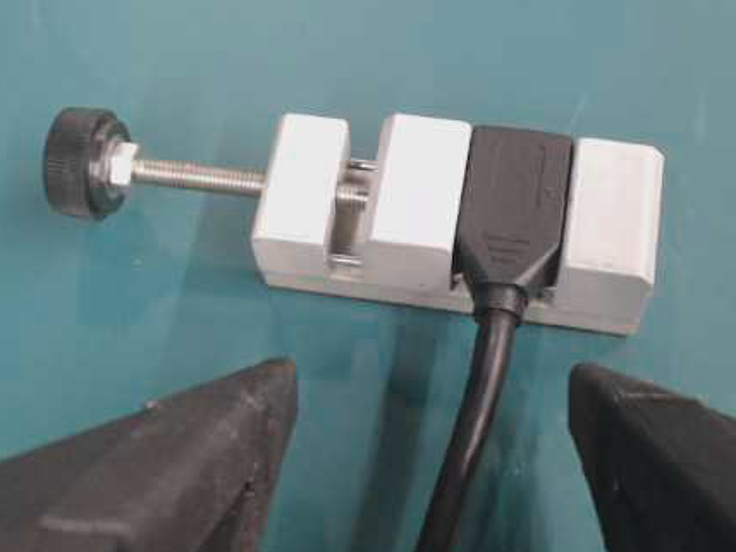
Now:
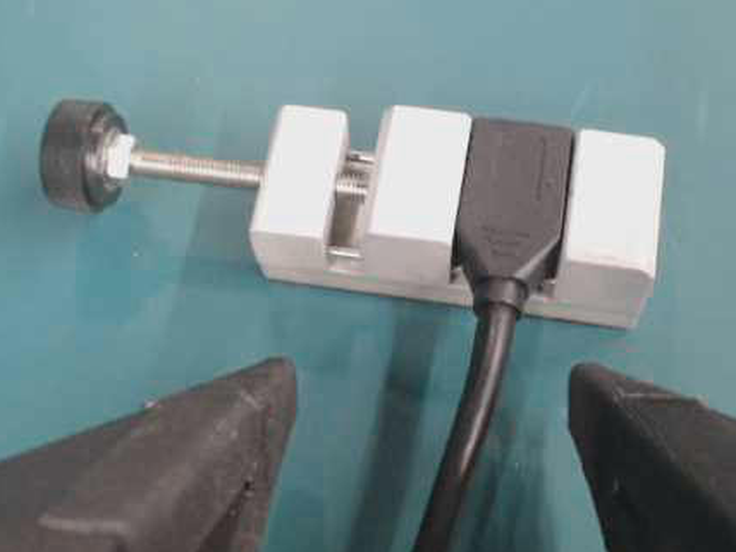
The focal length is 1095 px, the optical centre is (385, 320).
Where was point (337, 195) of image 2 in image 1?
[338, 202]
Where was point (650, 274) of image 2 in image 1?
[649, 280]
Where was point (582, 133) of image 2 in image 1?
[581, 141]
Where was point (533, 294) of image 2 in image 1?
[533, 301]
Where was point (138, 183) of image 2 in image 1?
[140, 190]
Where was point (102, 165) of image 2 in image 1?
[105, 173]
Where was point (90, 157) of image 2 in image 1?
[93, 164]
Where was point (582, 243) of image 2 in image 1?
[581, 250]
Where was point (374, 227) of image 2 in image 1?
[374, 234]
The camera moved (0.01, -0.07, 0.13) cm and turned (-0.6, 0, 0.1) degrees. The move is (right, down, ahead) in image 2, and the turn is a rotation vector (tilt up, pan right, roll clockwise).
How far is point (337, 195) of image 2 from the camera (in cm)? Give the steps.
In image 1: (338, 202)
Lens distortion: small
Corrected for the turn = (338, 202) rotated by (0.6, 0, -0.1) degrees = (338, 190)
Shift in y = 190 - 195 = -5 px, too small to triangulate
Depth ≈ 18.1 cm
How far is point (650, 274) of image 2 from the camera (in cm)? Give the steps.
In image 1: (649, 280)
Lens distortion: small
Corrected for the turn = (649, 280) rotated by (0.6, 0, -0.1) degrees = (649, 268)
Shift in y = 268 - 274 = -6 px, too small to triangulate
Depth ≈ 16.3 cm
